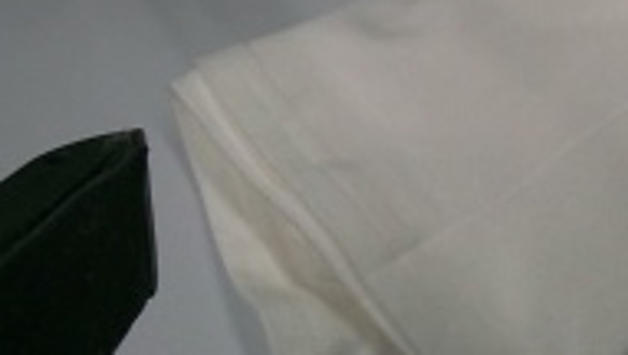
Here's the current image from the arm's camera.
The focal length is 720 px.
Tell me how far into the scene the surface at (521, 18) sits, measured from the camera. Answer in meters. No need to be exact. 0.20 m.
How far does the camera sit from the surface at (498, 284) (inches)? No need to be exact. 7 in.
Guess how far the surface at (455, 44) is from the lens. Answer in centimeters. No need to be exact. 20 cm.
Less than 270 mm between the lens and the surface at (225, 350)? Yes.
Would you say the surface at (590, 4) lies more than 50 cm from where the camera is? No.
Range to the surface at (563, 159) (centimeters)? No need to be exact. 18 cm.
